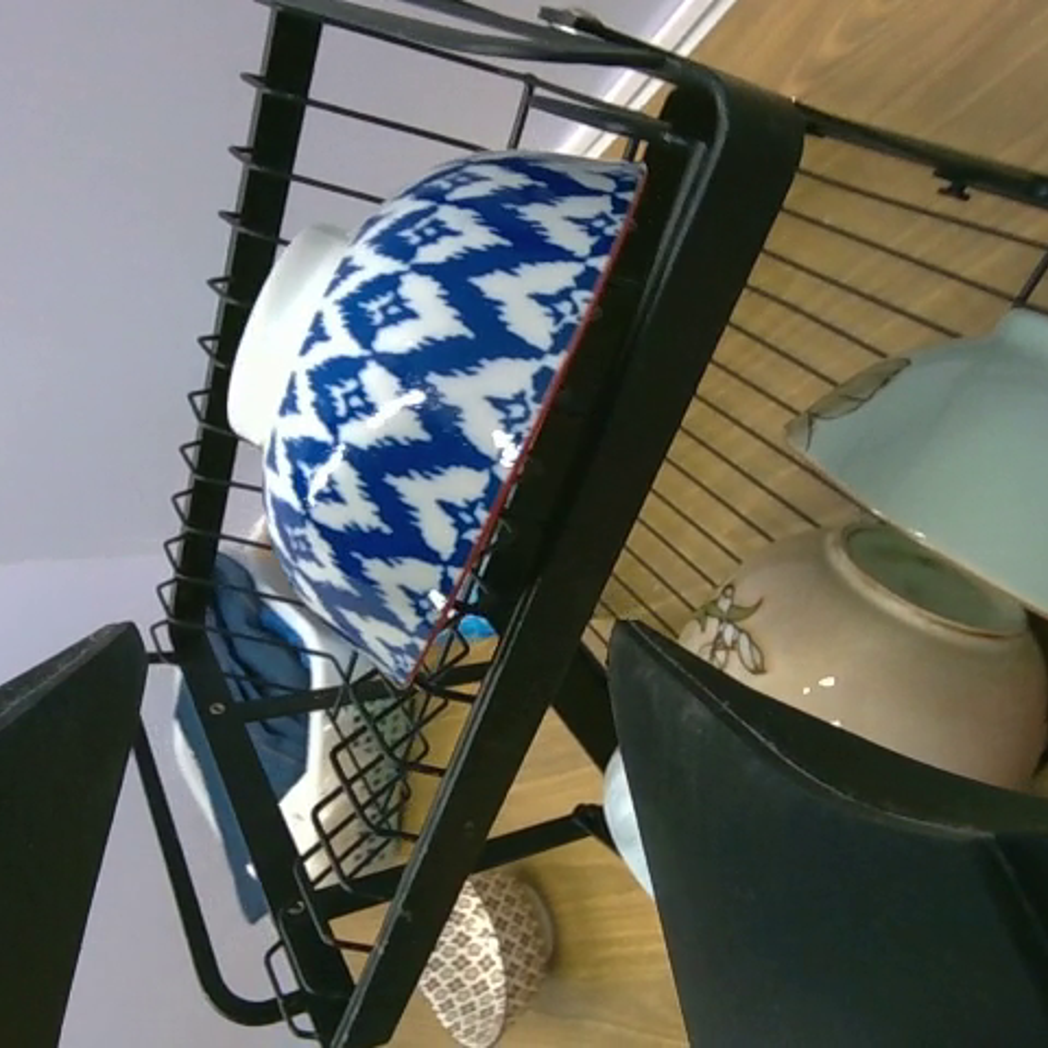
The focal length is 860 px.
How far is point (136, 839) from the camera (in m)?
0.893
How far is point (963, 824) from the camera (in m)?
0.063
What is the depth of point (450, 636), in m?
0.153
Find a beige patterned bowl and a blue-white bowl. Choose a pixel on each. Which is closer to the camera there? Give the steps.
Beige patterned bowl: pixel (485, 970), depth ≈ 51.9 cm
Blue-white bowl: pixel (437, 339), depth ≈ 13.0 cm
Comparison: 13.0 < 51.9
Closer to the camera: blue-white bowl
